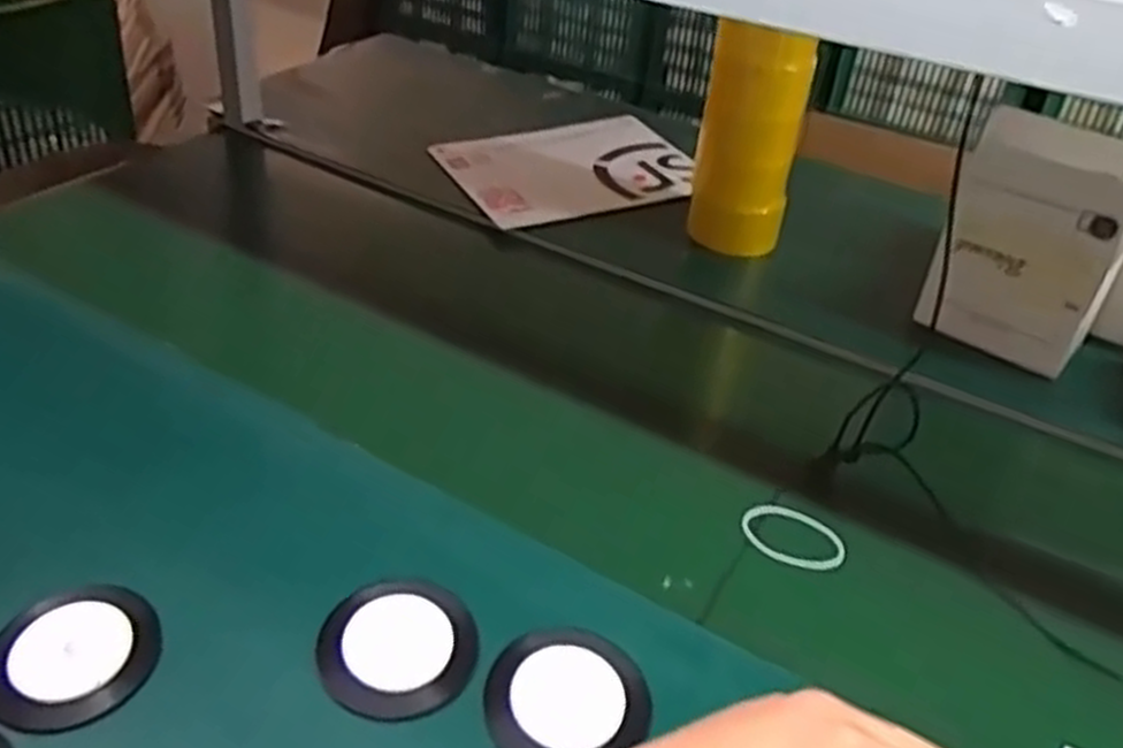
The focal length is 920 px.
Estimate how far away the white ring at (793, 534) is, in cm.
70.8
